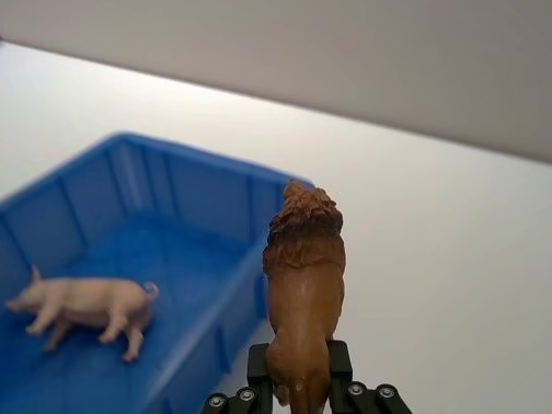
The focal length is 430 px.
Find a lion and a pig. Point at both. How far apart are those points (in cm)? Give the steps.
Lion: pixel (303, 300), depth ≈ 15.8 cm
Pig: pixel (85, 305), depth ≈ 26.6 cm
Difference in the image plane ≈ 13.2 cm
Depth difference = 26.6 - 15.8 = 10.8 cm
Straight-line distance = √(difference in the image plane² + depth difference²) = √(13.2² + 10.8²) = 17.1 cm
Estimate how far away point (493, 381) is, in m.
0.27
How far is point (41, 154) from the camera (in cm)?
46.0
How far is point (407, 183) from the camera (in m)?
0.43
